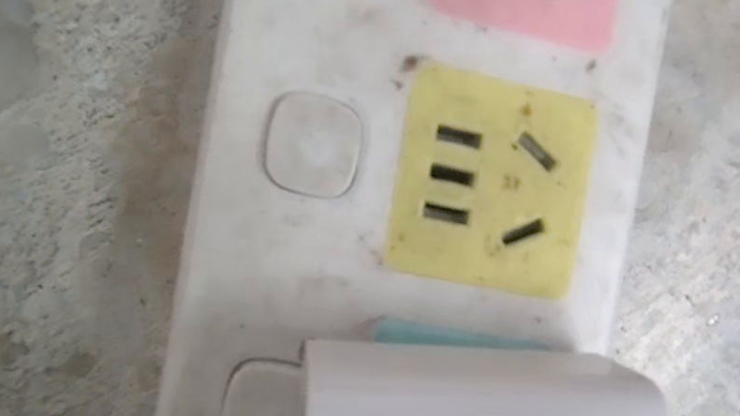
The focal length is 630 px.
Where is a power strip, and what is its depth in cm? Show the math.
Position in the image: (375, 50)
Edge pixels: (214, 67), (645, 138)
Apparent size = sqrt((645 - 214)**2 + (138 - 67)**2) = 437 px
Actual size ~ 7.3 cm
Distance = focal length * actual size / apparent size = 630 * 7.3 / 437 = 10.5 cm
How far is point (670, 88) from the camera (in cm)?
14.4
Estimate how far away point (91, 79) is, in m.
0.12
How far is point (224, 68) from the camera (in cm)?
9.9
